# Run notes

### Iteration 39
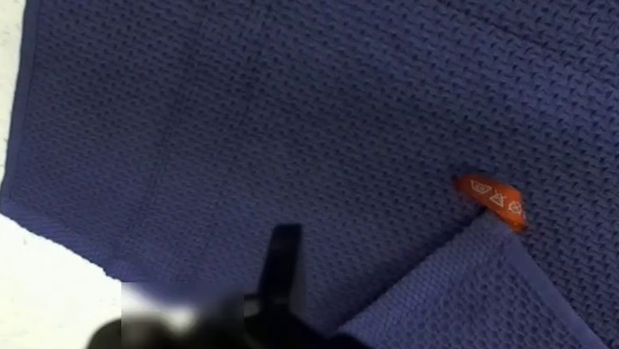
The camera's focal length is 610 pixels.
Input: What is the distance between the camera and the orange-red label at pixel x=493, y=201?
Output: 10.2 inches
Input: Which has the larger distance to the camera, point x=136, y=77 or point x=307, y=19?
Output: Point x=136, y=77
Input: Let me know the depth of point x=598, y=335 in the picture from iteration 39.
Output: 11.0 inches

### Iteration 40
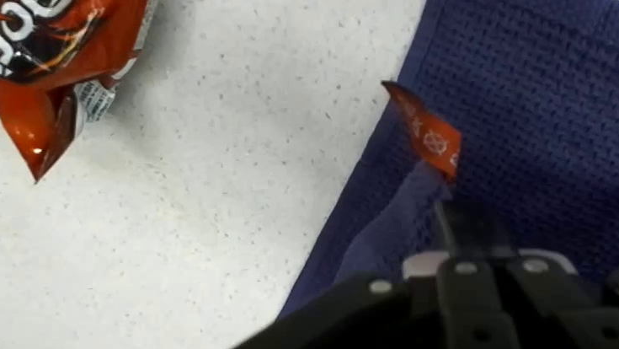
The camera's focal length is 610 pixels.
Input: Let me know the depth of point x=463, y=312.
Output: 4.0 inches
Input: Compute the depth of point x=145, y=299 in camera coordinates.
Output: 16.4 inches
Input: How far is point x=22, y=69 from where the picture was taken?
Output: 10.2 inches

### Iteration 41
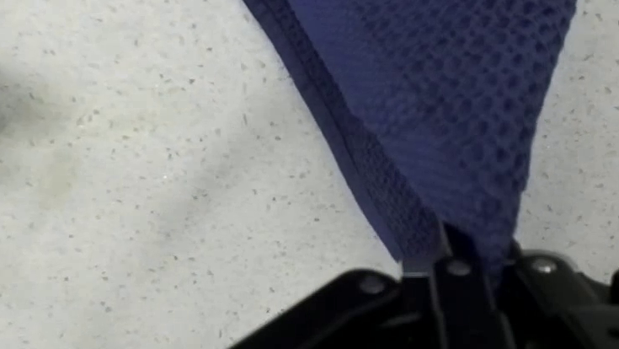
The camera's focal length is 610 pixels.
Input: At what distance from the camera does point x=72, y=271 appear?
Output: 13.0 inches
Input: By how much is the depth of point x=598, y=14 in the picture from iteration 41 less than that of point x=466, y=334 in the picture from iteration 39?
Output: 1.8 inches
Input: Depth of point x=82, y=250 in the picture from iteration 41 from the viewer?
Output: 12.7 inches
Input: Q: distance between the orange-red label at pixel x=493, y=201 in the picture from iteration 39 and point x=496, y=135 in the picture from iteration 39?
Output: 1.2 inches
